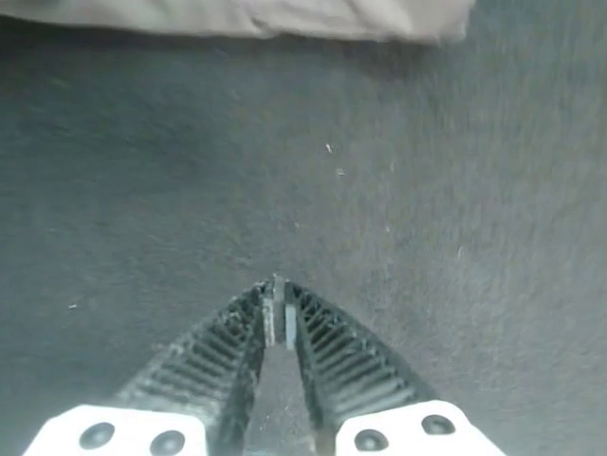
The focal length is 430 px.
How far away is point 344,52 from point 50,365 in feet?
0.607

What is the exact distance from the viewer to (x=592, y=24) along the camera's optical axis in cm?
16.8

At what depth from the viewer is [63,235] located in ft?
0.588

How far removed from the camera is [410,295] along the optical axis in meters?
0.190

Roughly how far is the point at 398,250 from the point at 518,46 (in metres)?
0.093

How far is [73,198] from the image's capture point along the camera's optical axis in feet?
0.577

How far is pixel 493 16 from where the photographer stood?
0.544 ft

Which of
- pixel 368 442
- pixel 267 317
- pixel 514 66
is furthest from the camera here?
pixel 514 66

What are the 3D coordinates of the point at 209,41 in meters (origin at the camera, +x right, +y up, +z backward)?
(-0.040, 0.071, -0.164)

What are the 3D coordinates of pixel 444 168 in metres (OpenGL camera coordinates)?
(0.055, 0.025, -0.177)

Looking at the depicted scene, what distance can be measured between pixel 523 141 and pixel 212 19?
0.131 m

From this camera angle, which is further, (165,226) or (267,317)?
(165,226)

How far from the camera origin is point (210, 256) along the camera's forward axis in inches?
7.21

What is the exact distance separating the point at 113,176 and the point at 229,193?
0.047 m

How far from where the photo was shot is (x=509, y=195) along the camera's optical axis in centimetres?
18.1

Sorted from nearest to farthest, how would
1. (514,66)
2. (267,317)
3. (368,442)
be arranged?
(368,442)
(267,317)
(514,66)

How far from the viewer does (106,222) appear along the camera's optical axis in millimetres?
179

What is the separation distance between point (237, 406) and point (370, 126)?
4.69 inches

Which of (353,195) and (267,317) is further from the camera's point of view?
(353,195)

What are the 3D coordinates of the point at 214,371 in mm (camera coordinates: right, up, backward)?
(-21, -31, -93)

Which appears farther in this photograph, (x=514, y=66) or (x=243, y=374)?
(x=514, y=66)

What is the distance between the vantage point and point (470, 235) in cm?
18.4

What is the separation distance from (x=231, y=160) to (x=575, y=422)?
8.02 inches
